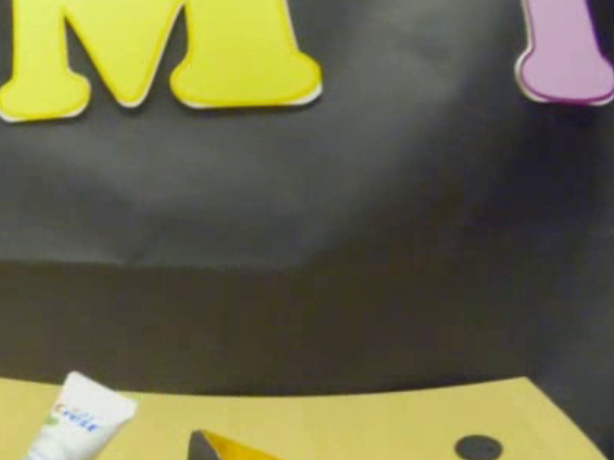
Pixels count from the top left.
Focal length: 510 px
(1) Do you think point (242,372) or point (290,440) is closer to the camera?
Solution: point (290,440)
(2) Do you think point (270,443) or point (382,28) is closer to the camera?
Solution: point (270,443)
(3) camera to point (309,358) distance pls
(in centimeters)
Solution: 51.8
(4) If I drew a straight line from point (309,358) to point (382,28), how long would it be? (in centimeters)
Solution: 38.7
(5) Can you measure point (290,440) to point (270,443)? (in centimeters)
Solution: 2.1
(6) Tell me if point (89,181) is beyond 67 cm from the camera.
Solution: nope
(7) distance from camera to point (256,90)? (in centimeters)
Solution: 48.1
